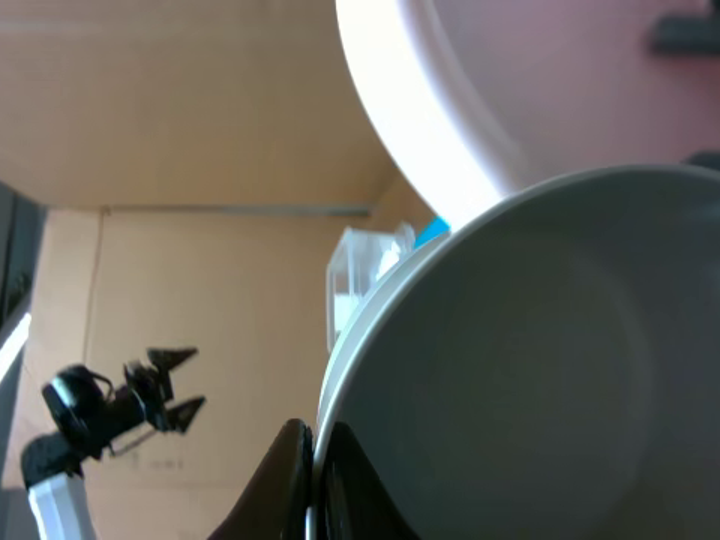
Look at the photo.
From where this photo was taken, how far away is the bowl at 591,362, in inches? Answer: 5.2
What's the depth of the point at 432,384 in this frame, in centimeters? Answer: 12.2
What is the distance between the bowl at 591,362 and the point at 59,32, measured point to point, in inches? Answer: 25.0
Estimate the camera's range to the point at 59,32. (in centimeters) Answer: 52.2
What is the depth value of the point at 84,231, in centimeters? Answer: 116.6
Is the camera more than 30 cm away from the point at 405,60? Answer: No
